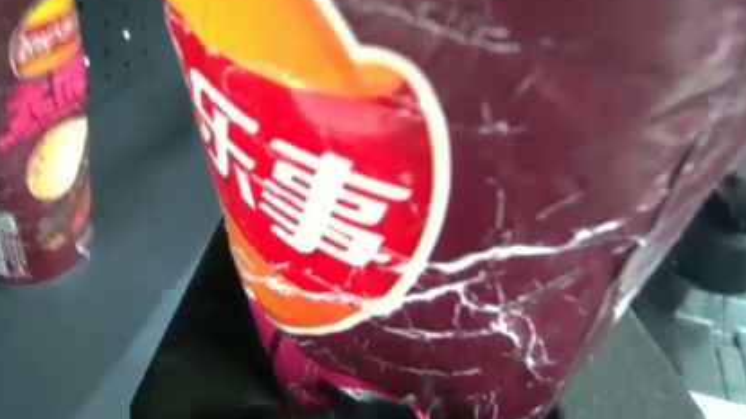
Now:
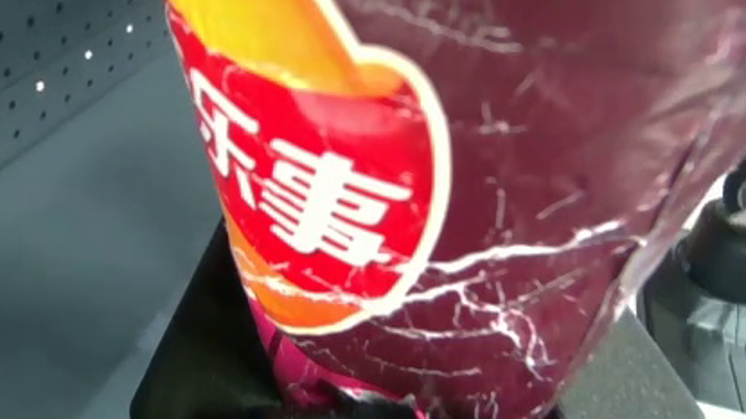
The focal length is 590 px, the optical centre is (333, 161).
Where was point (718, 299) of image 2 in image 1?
[704, 291]
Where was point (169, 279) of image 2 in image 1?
[167, 280]
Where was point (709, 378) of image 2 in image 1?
[695, 368]
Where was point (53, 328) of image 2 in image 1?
[53, 329]
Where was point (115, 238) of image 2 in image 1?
[114, 241]
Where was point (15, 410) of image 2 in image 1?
[16, 409]
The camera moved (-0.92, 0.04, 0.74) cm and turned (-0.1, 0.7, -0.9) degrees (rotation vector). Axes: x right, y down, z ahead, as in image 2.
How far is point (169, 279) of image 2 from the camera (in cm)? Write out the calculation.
Same point in image 1: (167, 280)
Lens distortion: small
With the camera's turn undone = (167, 280) rotated by (0.1, -0.7, 0.9) degrees = (157, 277)
Parallax in x = 157 − 169 = -12 px
Pixels from centre = 157 − 333 = -176 px
Depth = (focal length × move right − pixels from centre × move ahead) ÷ parallax = (590 × (-0.92) − (-176) × 0.74) ÷ (-12) = (-542.8 − (-130.24)) ÷ (-12) = -412.56 ÷ (-12) = 34.4 cm
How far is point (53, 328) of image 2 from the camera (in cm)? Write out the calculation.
Same point in image 1: (53, 329)
Lens distortion: small
With the camera's turn undone = (53, 329) rotated by (0.1, -0.7, 0.9) degrees = (42, 324)
Parallax in x = 42 − 53 = -11 px
Pixels from centre = 42 − 333 = -291 px
Depth = (focal length × move right − pixels from centre × move ahead) ÷ parallax = (590 × (-0.92) − (-291) × 0.74) ÷ (-11) = (-542.8 − (-215.34)) ÷ (-11) = -327.46 ÷ (-11) = 29.8 cm
